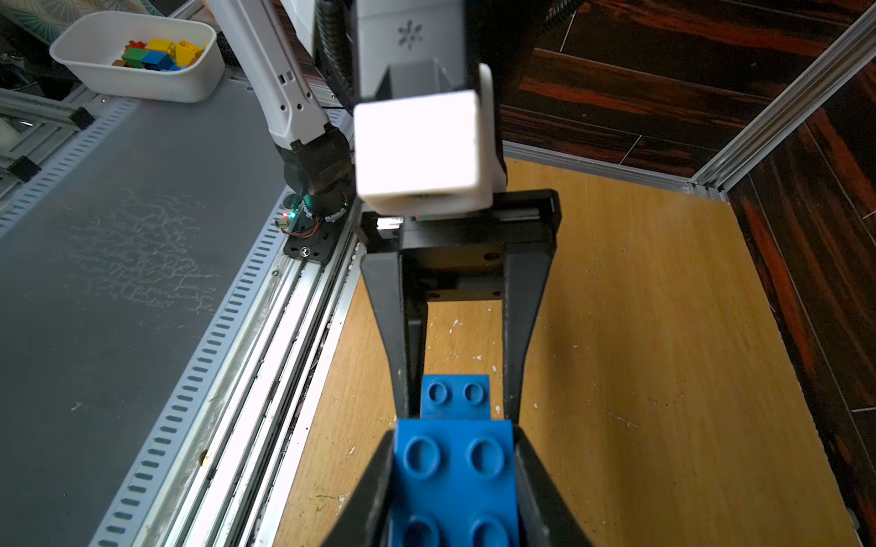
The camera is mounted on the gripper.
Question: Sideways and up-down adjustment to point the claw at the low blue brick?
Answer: 0.1 in to the right, 0.4 in up

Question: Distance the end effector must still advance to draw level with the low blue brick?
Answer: 0.4 in

